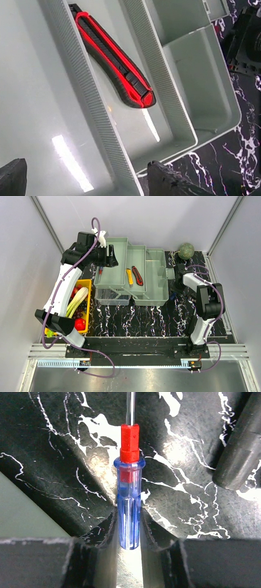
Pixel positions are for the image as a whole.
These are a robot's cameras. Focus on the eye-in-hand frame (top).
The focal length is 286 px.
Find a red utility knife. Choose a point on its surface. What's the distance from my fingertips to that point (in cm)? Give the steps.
Where the fingertips would meet: at (85, 165), depth ~ 14.9 cm
Red utility knife: at (111, 56), depth ~ 34.7 cm
Forward = object depth - fingertip depth = 34.7 - 14.9 = 19.8 cm
Right of the fingertips ~ 2.9 cm
Down from the fingertips ~ -10.7 cm
Straight-line distance = sqrt(forward**2 + right**2 + down**2) = sqrt(19.8**2 + 2.9**2 + (-10.7)**2) = 22.7 cm
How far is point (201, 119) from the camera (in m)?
0.496
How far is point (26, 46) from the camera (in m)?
0.266
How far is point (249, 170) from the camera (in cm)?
59.4
